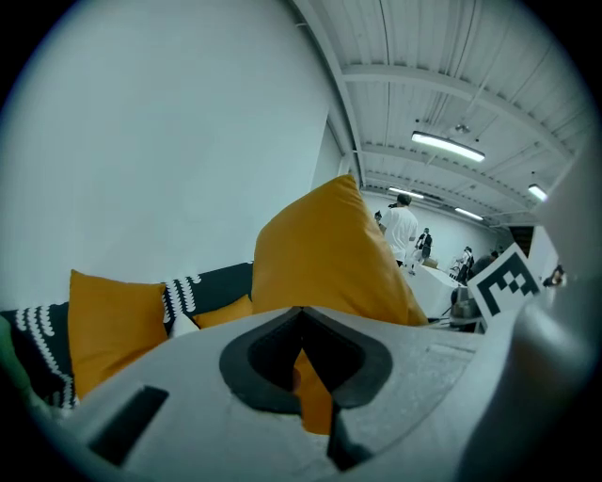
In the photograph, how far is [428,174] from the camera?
2829 millimetres

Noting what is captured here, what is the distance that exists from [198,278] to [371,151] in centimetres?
357.3

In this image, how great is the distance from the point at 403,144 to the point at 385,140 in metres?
0.37

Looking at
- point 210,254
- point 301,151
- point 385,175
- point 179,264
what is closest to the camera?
point 179,264

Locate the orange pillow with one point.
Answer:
(330, 254)

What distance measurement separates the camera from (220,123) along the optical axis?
0.52 m

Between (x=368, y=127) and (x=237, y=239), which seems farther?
(x=368, y=127)

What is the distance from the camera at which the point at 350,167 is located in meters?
3.26

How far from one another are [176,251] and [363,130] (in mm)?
3275

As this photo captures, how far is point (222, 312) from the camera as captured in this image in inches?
25.81

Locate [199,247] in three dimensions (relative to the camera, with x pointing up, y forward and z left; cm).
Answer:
(-4.3, 64.4, 52.6)

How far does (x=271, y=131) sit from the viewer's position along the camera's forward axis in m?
0.81

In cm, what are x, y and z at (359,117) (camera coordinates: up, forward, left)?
(207.9, 188.4, -99.4)

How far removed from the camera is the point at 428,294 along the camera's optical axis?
206.2 cm

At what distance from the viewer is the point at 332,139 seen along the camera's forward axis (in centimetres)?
213.8

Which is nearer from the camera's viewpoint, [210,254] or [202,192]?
[202,192]

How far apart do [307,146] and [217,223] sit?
1.10 m

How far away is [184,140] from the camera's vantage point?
1.384 feet
